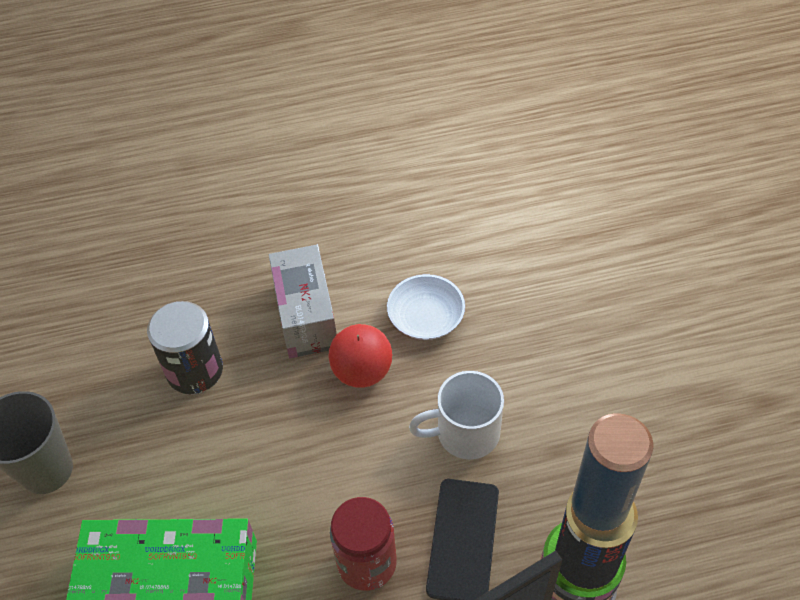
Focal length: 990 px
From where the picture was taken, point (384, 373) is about 1.23m away.
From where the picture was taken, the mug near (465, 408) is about 1.24m away.
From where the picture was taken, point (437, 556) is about 1.13m away.
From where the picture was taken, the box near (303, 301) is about 1.26m away.
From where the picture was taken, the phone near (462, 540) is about 1.14m away.
